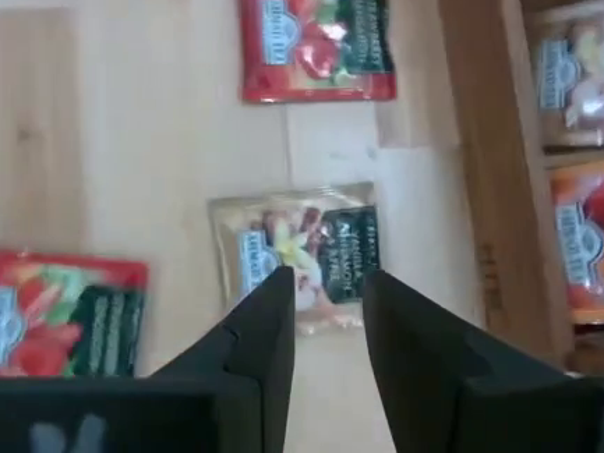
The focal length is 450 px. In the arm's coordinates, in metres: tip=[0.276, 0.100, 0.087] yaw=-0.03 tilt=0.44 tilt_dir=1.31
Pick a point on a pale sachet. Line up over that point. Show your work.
Pale sachet: at (296, 244)
Spot straight below the gripper: (286, 259)
Offset right in the picture ≈ 0.005 m
Offset up in the picture ≈ 0.006 m
Picture right, in the arm's axes = (cos(yaw), sin(yaw)) = (cos(-0.03), sin(-0.03)) = (1.000, -0.030)
Picture up, in the arm's axes = (-sin(yaw), cos(yaw)) = (0.030, 1.000)
Move = offset right × picture right + offset up × picture up = 0.005 × (1.000, -0.030) + 0.006 × (0.030, 1.000) = (0.005, 0.006) m
New position = tip + move = (0.276, 0.100) + (0.005, 0.006) = (0.281, 0.106) m
Distance to move = √(0.005² + 0.006²) = 0.008 m
Lined up before the move (within 0.02 m)? 0.008 < 0.02, so yes
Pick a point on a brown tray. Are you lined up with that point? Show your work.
Brown tray: at (486, 159)
Spot straight below the gripper: (286, 259)
Offset right in the picture ≈ 0.089 m
Offset up in the picture ≈ 0.046 m
Picture right, in the arm's axes = (cos(yaw), sin(yaw)) = (cos(-0.03), sin(-0.03)) = (1.000, -0.030)
Picture up, in the arm's axes = (-sin(yaw), cos(yaw)) = (0.030, 1.000)
Move = offset right × picture right + offset up × picture up = 0.089 × (1.000, -0.030) + 0.046 × (0.030, 1.000) = (0.090, 0.043) m
New position = tip + move = (0.276, 0.100) + (0.090, 0.043) = (0.366, 0.143) m
Distance to move = √(0.090² + 0.043²) = 0.100 m
Lined up (within 0.02 m)? 0.100 ≥ 0.02, so no
